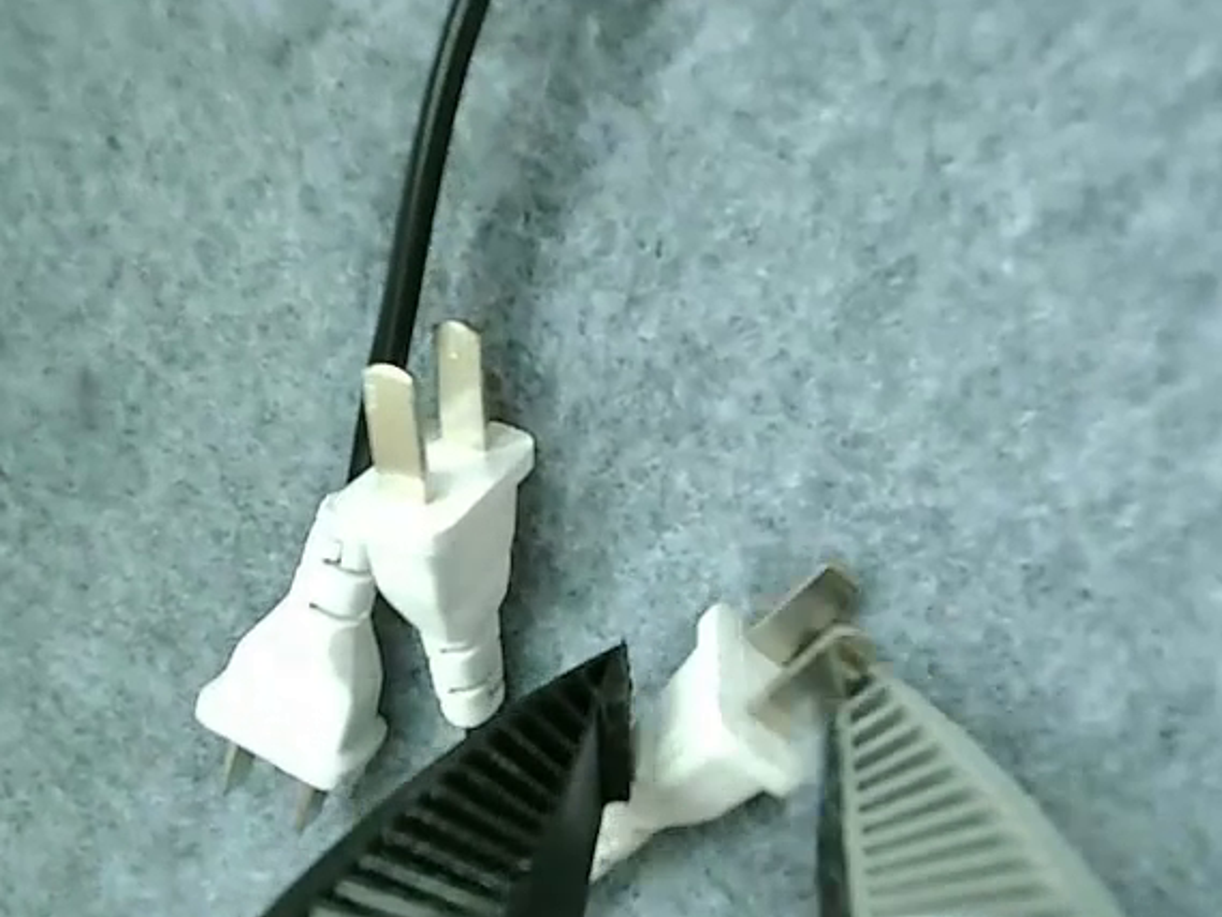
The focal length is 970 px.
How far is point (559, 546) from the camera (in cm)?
12.5
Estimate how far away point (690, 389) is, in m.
0.113
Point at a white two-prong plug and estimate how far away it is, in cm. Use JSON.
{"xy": [417, 533], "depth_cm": 10.5}
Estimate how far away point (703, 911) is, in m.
0.143
